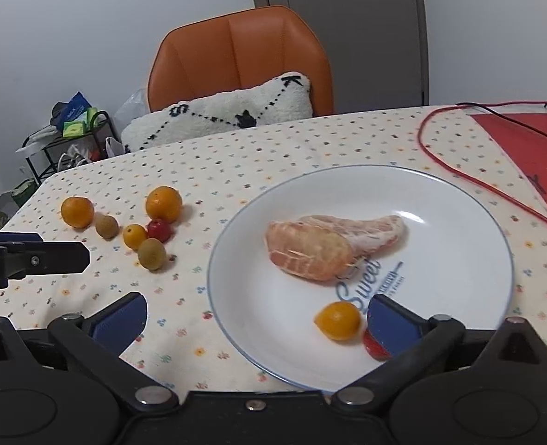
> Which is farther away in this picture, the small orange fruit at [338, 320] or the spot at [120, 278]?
spot at [120, 278]
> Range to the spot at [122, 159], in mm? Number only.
529
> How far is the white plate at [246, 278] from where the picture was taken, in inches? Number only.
9.8
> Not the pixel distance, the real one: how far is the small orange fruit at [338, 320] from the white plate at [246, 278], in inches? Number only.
3.1
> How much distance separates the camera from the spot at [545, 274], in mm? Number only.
206
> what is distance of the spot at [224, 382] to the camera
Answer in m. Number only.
0.203
